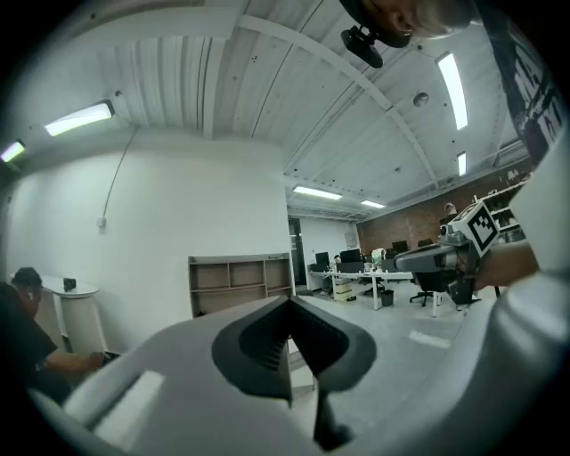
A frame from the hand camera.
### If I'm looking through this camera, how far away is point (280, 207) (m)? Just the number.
1.49

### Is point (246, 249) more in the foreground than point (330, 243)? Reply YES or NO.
YES

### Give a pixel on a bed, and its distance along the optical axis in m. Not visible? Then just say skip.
skip

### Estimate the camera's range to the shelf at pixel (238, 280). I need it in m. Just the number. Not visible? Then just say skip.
1.12

